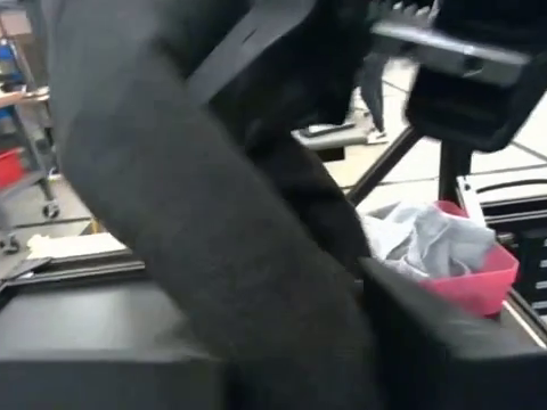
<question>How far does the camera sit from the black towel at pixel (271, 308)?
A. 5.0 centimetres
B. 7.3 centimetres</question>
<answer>B</answer>
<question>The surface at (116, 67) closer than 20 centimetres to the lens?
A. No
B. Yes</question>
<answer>B</answer>
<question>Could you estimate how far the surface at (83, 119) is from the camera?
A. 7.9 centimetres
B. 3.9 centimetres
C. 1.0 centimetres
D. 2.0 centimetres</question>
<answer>A</answer>
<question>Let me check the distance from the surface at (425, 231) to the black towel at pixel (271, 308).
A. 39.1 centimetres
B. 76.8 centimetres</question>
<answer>A</answer>
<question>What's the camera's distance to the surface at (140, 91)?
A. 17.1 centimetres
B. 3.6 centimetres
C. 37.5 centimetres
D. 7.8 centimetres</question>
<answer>D</answer>
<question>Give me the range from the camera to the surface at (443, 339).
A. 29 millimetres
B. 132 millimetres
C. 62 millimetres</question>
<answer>C</answer>
